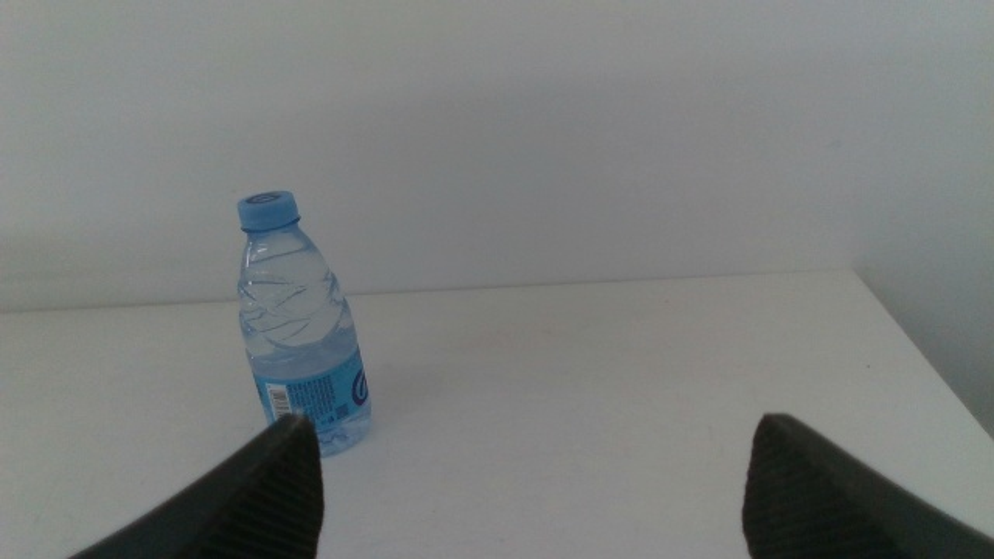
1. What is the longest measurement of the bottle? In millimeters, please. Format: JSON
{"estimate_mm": 165}
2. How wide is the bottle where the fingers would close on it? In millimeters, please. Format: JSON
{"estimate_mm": 61}
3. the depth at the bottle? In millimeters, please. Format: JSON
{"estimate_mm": 404}
